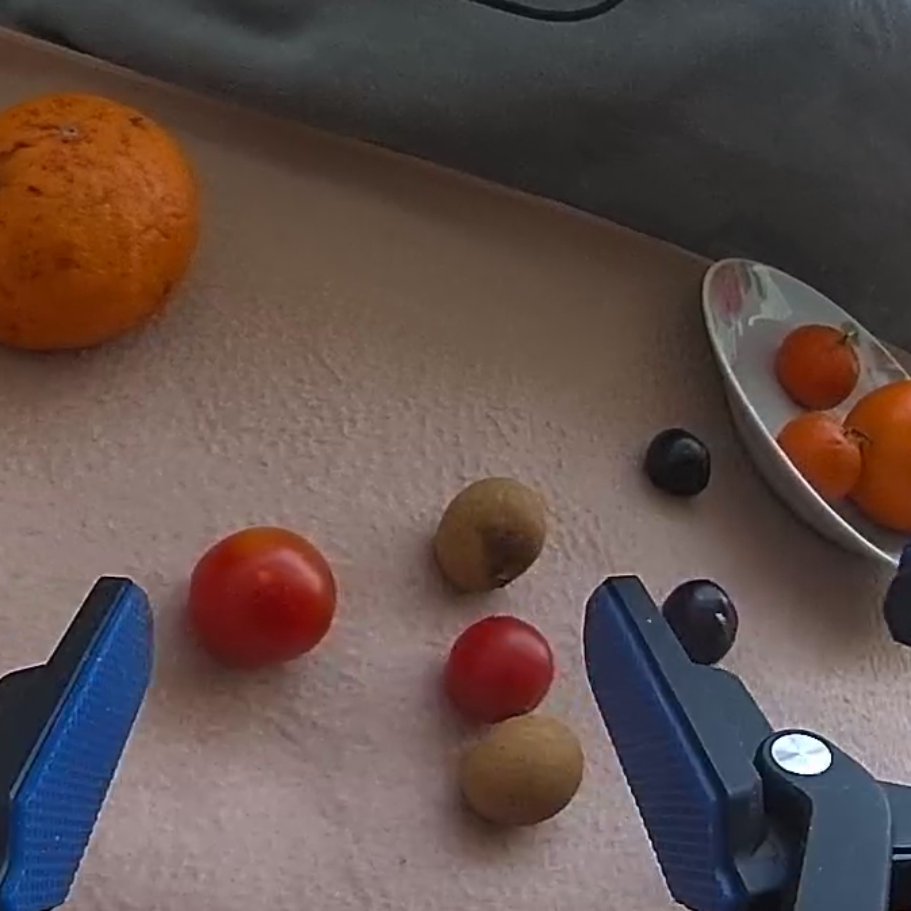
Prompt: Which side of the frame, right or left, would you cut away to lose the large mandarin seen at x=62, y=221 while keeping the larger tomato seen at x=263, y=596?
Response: Left.

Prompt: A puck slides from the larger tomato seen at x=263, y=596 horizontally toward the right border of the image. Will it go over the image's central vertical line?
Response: Yes.

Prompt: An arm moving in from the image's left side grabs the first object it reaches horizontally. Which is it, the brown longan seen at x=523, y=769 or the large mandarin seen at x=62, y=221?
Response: The large mandarin.

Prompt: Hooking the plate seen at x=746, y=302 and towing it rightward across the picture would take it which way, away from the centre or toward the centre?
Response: Away from the centre.

